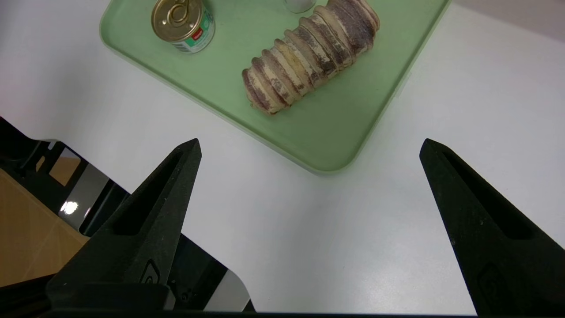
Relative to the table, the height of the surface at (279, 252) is 0 mm.
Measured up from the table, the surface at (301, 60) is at 42 mm.
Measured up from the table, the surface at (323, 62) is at 37 mm.
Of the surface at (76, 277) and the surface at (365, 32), the surface at (365, 32) is lower.
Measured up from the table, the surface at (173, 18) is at 36 mm.
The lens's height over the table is 309 mm.
